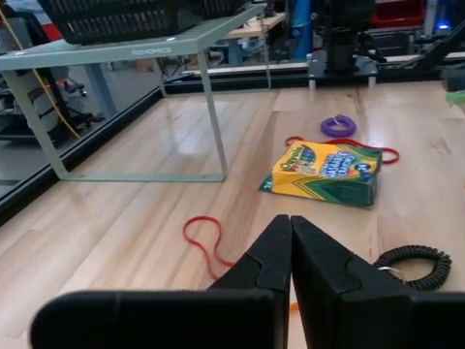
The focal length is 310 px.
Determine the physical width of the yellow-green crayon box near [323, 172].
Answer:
100 millimetres
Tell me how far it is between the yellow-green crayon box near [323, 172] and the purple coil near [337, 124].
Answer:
151 millimetres
